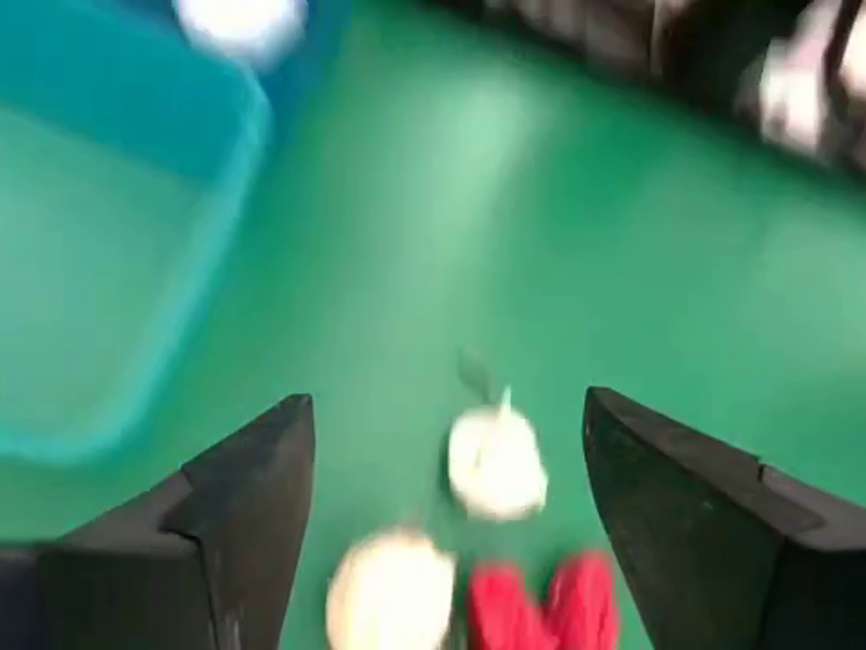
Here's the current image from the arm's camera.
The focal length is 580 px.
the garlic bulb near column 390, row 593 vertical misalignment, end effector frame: Down 0.078 m.
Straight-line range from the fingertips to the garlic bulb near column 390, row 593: 0.086 m.
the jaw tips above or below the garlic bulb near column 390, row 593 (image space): Above.
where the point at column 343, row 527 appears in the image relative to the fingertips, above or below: Below.
